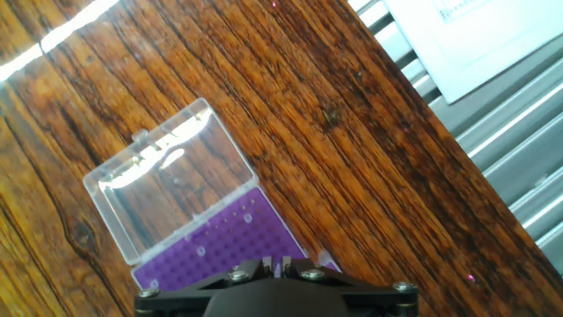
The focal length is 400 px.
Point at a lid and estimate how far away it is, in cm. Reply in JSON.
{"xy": [171, 190], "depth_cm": 35.9}
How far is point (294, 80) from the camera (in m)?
0.362
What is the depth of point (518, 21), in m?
0.360
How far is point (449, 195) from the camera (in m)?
0.358
